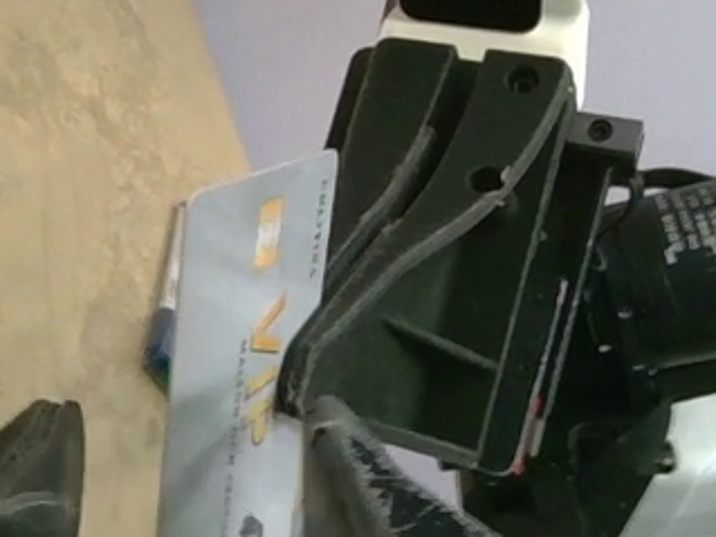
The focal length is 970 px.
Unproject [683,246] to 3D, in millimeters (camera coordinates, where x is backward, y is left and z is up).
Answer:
(-304, -97, 7)

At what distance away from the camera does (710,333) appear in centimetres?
30.6

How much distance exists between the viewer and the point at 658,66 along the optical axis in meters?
0.695

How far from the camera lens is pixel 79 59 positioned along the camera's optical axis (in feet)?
1.830

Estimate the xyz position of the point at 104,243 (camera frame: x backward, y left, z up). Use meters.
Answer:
(-0.518, 0.140, 0.014)

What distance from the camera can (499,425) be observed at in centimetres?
23.3

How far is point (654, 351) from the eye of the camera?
31.1cm

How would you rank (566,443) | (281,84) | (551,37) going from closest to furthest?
(551,37)
(566,443)
(281,84)

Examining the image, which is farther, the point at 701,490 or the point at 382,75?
the point at 701,490

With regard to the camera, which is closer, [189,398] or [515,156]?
[189,398]

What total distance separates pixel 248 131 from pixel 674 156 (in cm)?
32.3

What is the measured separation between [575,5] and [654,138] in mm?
451

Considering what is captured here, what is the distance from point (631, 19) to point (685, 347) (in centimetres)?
44.3

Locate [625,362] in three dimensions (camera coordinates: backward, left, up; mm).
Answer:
(-321, -84, -30)

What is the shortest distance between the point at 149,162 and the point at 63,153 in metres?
0.098

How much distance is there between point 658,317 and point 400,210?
121 mm

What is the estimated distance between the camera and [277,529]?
178 mm

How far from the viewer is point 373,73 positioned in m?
0.250

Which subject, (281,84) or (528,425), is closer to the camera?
(528,425)

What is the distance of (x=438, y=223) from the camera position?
0.212 m

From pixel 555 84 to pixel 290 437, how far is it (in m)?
0.114

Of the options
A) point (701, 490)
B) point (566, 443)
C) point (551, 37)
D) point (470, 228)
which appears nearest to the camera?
point (470, 228)

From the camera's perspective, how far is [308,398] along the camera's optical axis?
0.169m
